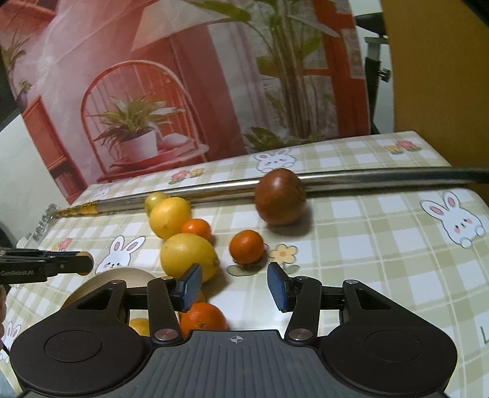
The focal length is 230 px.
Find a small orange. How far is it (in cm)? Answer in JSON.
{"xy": [247, 246], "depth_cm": 22.7}
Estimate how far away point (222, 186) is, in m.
0.328
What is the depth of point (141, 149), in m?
0.688
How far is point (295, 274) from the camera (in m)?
0.213
